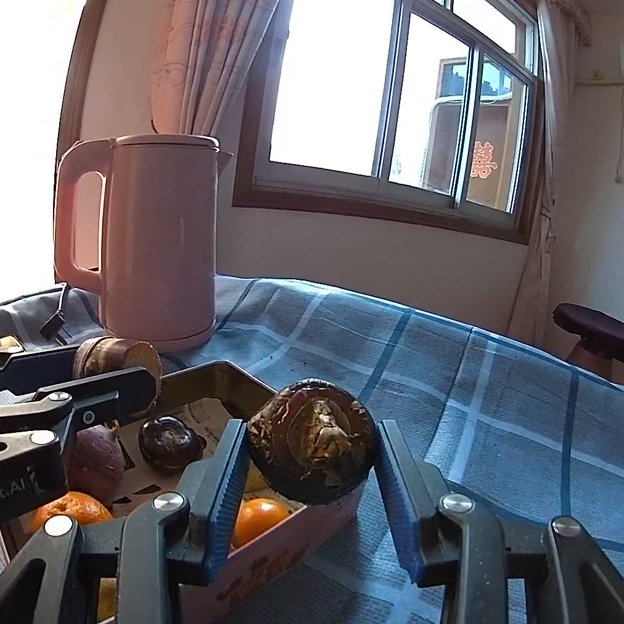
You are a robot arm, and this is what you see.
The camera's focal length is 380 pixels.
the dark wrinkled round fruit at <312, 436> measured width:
0.04 metres
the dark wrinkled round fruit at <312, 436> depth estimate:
0.10 metres
